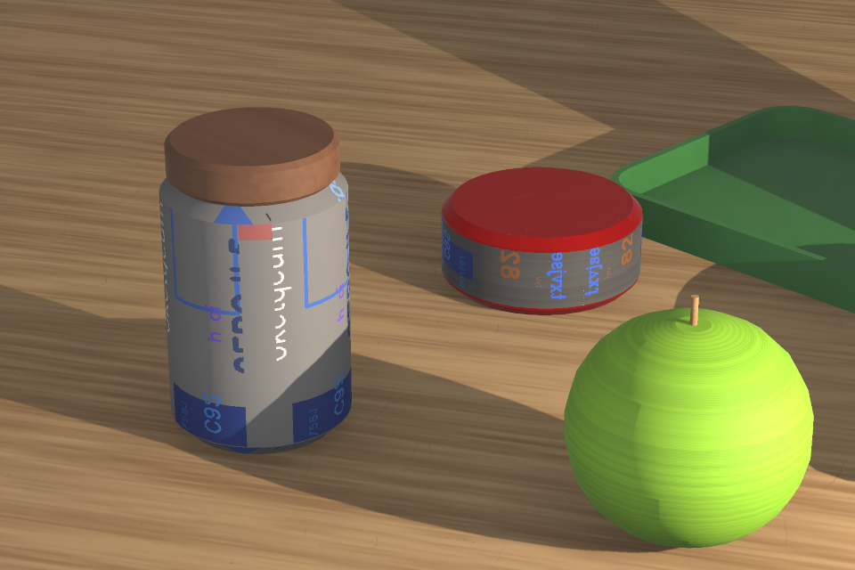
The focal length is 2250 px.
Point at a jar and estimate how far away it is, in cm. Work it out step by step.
Location: (256, 279)
Endpoints: (251, 107), (259, 453)
Span in pixels = √((259 − 251)² + (453 − 107)²) = 346 px
True span ≈ 12.6 cm
Distance from the camera = focal length × true span / span in pixels = 2250 × 12.6 / 346 = 81.9 cm
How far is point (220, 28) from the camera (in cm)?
126.9
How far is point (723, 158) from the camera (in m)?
1.081
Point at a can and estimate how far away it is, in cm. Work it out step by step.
Location: (541, 240)
Endpoints: (442, 239), (640, 243)
Span in pixels = √((640 − 442)² + (243 − 239)²) = 198 px
True span ≈ 8.3 cm
Distance from the camera = focal length × true span / span in pixels = 2250 × 8.3 / 198 = 94.3 cm
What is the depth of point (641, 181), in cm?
103.8
